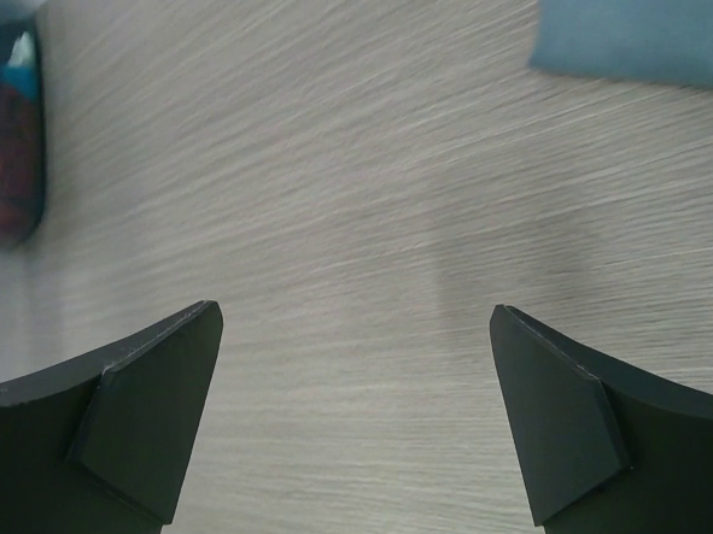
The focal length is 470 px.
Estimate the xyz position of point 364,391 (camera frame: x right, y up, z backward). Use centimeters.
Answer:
(0.5, -8.0, -30.7)

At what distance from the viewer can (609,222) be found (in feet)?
0.756

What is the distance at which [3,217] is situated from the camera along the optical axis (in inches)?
20.96

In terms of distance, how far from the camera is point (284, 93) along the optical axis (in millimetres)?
358

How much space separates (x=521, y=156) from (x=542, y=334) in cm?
16.7

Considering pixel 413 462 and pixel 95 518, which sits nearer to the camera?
pixel 95 518

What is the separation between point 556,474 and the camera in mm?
101

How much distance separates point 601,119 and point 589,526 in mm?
207

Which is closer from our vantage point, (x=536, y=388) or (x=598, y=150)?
(x=536, y=388)

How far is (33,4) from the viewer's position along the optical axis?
0.611 m

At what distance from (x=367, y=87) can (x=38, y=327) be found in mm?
512

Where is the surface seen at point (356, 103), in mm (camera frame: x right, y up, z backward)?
(0, 112, -320)

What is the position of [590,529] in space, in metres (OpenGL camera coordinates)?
(0.044, -0.049, -0.087)

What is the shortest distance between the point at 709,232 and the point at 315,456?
266mm

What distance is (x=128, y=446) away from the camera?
0.094 meters

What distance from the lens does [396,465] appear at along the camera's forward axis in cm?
29.2

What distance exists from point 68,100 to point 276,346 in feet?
1.423

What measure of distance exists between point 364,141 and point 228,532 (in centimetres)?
31.7

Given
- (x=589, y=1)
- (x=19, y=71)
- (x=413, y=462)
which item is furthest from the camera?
(x=19, y=71)

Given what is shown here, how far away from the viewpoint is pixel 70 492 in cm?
7.6

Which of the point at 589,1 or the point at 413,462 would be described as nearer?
the point at 589,1

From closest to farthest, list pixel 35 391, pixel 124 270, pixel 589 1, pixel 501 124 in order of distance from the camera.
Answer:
pixel 35 391 < pixel 589 1 < pixel 501 124 < pixel 124 270

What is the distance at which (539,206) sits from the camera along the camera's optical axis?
24.9cm
